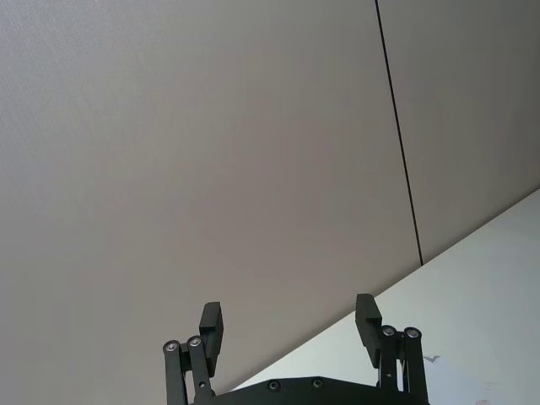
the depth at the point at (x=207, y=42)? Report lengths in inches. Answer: around 13.9 inches
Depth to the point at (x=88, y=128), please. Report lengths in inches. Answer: around 12.4 inches
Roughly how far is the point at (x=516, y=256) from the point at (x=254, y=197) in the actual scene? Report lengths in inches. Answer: around 14.4 inches
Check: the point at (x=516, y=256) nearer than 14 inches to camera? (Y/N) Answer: N
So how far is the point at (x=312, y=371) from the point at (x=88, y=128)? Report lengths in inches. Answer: around 13.2 inches
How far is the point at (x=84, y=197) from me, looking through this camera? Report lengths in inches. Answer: around 12.8 inches
